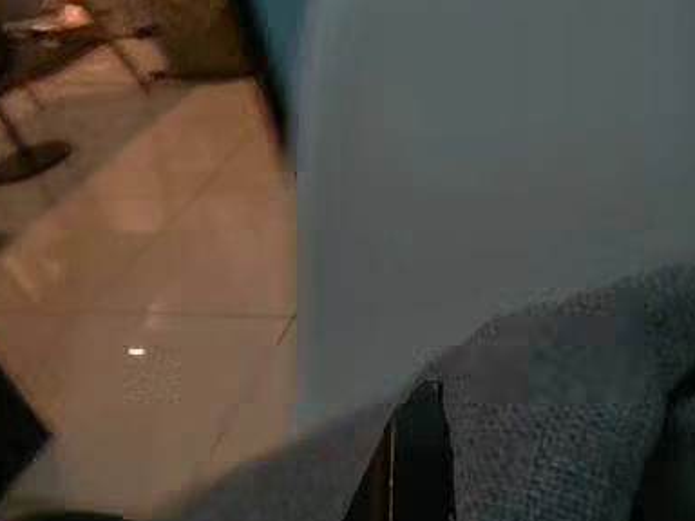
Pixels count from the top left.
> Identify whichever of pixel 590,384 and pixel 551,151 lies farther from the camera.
pixel 551,151
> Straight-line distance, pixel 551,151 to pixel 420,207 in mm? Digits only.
86
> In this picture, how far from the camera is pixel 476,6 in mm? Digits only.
417
